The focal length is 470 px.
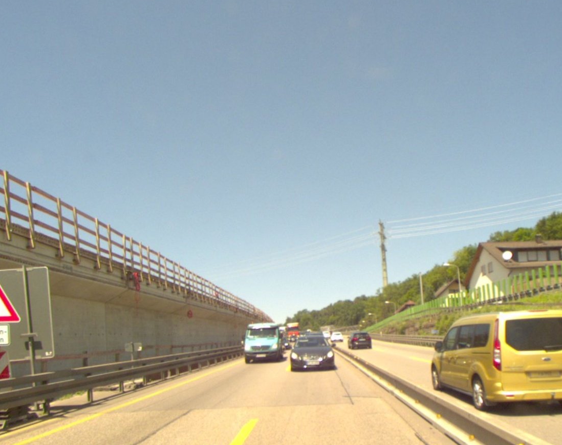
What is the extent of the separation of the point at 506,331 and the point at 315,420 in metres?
3.78

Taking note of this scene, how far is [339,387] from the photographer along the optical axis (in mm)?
13059

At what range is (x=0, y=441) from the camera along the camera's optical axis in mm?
7906

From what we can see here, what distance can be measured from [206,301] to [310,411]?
28.2 m

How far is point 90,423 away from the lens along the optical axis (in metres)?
9.08

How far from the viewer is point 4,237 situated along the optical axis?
1350cm

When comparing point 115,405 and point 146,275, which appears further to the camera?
point 146,275

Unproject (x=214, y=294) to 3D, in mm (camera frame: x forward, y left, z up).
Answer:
(39367, 5507, -6120)

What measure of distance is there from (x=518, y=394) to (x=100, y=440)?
6.63 metres

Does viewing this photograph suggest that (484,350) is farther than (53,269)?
No

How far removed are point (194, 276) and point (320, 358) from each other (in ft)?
56.9

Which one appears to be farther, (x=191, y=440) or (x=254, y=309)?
(x=254, y=309)

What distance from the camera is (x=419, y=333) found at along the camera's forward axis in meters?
44.0

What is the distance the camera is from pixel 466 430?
5133 mm

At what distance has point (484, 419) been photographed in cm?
760

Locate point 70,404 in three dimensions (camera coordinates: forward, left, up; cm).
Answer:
(1219, 568, -487)

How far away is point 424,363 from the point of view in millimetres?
20443

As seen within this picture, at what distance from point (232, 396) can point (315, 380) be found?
3894mm

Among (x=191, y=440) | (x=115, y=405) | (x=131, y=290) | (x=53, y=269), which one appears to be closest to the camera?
(x=191, y=440)

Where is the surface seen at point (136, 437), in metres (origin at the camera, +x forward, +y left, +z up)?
(7.53, 2.48, -3.64)

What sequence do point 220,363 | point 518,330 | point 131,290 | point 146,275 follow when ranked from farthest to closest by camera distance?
point 220,363 > point 146,275 > point 131,290 > point 518,330

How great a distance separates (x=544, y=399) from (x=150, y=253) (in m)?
21.5

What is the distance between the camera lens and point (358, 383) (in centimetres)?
1393
